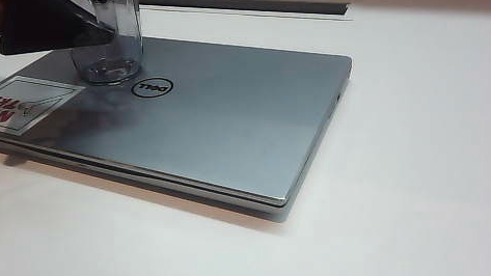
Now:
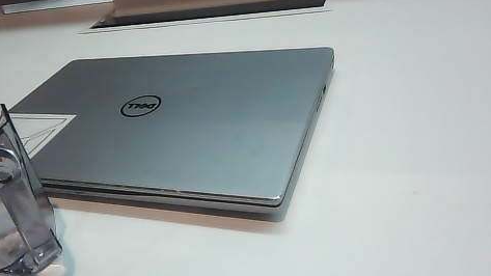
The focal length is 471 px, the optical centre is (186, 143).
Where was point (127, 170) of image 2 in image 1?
[133, 150]
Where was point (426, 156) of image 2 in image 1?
[433, 177]
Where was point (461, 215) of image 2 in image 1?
[463, 241]
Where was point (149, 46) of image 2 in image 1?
[165, 29]
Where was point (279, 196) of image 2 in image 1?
[285, 197]
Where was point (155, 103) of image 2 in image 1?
[167, 86]
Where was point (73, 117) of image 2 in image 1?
[82, 89]
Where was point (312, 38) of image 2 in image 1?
[330, 45]
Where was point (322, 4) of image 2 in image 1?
[343, 13]
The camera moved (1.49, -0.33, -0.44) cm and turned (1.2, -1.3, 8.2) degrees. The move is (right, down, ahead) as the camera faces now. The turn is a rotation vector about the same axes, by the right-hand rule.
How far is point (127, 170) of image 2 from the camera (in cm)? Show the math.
Match in image 1: (133, 150)
Lens distortion: small
Corrected for the turn = (133, 150) rotated by (-1.2, 1.3, -8.2) degrees = (146, 167)
Parallax in x = 146 - 127 = 19 px
Pixels from centre = 146 - 186 = -40 px
Depth = (focal length · move right - pixels from centre · move ahead) / parallax = (471 · 1.49 - (-40) · (-0.44)) / 19 = (701.79 - 17.6) / 19 = 684.19 / 19 = 36.0 cm
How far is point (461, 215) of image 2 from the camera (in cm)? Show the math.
Match in image 1: (463, 241)
Lens distortion: small
Corrected for the turn = (463, 241) rotated by (-1.2, 1.3, -8.2) degrees = (491, 211)
Parallax in x = 491 - 461 = 30 px
Pixels from centre = 491 - 186 = 305 px
Depth = (focal length · move right - pixels from centre · move ahead) / parallax = (471 · 1.49 - 305 · (-0.44)) / 30 = (701.79 - (-134.2)) / 30 = 835.99 / 30 = 27.9 cm
